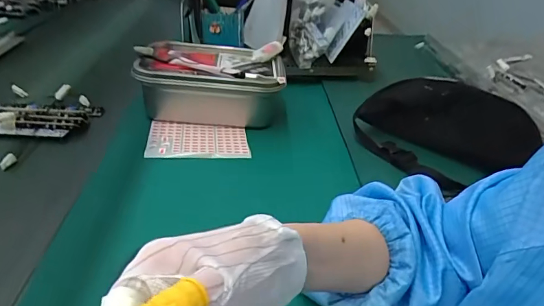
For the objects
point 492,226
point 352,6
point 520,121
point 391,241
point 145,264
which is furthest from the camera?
point 352,6

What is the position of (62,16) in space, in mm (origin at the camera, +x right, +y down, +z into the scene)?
(-609, -396, 1170)

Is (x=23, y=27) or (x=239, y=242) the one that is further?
(x=23, y=27)

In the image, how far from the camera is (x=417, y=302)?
33.8cm

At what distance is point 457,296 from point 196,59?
55.9cm

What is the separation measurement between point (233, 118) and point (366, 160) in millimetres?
223

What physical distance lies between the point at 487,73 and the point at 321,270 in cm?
67.8

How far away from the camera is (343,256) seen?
1.035 feet

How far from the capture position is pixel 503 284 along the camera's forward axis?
0.275 m

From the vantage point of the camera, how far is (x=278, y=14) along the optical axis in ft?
2.928

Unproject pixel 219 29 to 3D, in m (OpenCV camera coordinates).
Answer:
(-0.107, -0.250, 0.818)

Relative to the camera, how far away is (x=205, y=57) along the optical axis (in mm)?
720

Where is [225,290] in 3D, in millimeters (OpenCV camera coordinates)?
(-23, 69, 202)

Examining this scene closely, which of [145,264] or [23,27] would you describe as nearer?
[145,264]

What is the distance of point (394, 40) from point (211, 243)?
3.177 ft

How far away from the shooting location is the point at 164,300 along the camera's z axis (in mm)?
181

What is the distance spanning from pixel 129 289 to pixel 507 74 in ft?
2.719

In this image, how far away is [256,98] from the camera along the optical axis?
2.087 ft

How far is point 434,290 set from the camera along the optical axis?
1.110ft

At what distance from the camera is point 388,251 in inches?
13.90

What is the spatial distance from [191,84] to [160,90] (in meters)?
0.050

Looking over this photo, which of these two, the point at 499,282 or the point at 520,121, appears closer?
the point at 499,282

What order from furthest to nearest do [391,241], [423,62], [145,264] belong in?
[423,62] → [391,241] → [145,264]
